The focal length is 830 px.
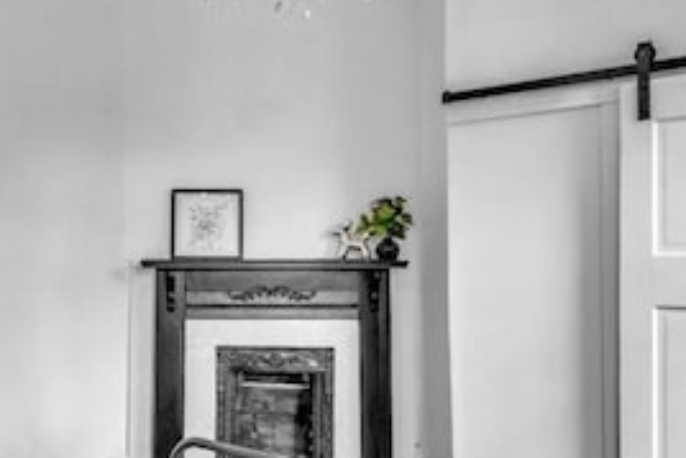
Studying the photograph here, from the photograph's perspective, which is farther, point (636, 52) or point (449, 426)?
point (449, 426)

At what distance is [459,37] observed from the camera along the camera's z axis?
3539 millimetres

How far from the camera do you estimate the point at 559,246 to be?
329 cm

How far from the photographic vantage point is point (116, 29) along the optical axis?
4.11 meters

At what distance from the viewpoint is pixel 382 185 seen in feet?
13.6

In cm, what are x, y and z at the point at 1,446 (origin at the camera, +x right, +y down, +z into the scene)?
(-150, 96, 346)

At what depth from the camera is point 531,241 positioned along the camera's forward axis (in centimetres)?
335

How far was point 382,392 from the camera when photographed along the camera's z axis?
13.0 ft

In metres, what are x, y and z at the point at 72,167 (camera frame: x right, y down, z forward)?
(-1.30, -0.30, 3.86)

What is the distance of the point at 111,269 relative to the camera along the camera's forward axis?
404 centimetres

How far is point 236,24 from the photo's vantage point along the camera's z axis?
165 inches

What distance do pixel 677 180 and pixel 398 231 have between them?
51.8 inches

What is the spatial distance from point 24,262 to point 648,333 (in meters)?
2.54

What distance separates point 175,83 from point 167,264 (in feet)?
3.09

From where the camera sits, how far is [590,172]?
323 cm

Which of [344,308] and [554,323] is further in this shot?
[344,308]

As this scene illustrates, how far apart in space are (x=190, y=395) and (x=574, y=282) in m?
1.86

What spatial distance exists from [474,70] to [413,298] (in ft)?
3.79

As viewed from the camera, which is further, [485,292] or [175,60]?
[175,60]

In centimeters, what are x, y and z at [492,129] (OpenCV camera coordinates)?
(57, -39, 344)

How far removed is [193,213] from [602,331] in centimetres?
195
